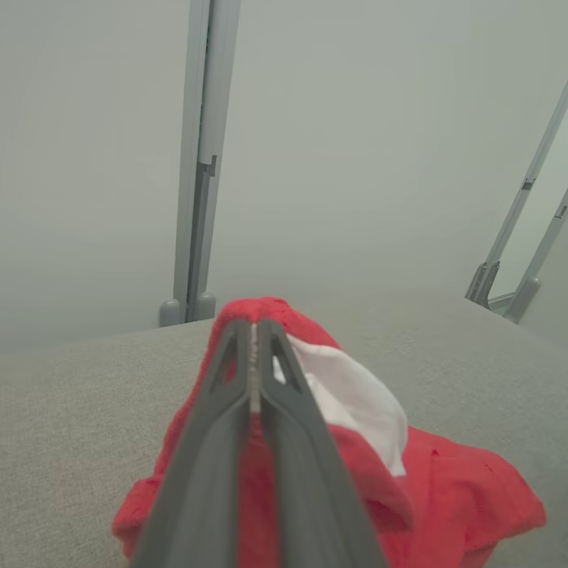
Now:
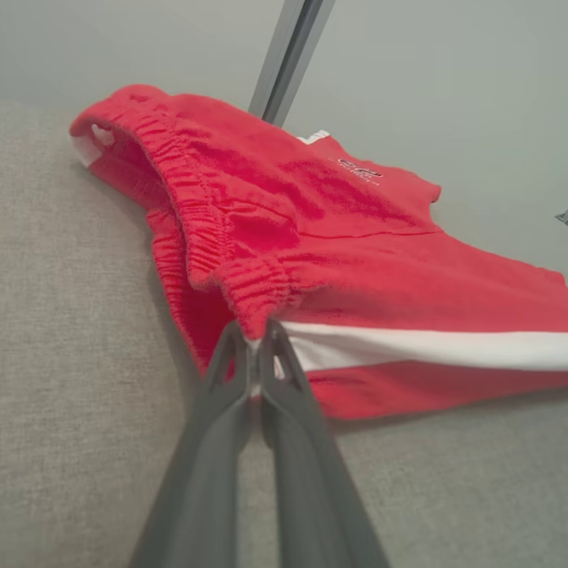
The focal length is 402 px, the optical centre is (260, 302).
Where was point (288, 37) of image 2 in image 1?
[190, 219]
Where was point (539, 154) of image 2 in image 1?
[439, 228]
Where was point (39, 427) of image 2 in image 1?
out of view
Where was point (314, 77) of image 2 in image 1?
[222, 238]
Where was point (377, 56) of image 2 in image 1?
[268, 208]
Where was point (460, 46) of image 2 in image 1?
[332, 180]
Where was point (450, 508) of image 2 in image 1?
out of view
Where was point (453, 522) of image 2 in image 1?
out of view
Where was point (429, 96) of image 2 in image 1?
[323, 220]
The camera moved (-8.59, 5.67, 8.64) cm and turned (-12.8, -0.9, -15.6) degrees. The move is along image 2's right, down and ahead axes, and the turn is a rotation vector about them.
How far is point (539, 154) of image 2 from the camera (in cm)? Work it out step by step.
Same point in image 1: (439, 228)
Lens distortion: too large to triangulate
Estimated depth ~ 89.3 cm
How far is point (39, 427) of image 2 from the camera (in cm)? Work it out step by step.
Same point in image 1: out of view, so can't triangulate
Estimated depth ~ 11.6 cm
